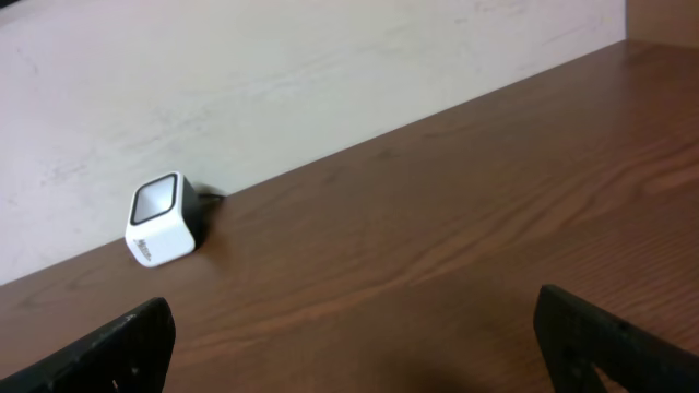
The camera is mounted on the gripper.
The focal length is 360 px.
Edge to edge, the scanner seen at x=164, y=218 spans 11.4 centimetres.
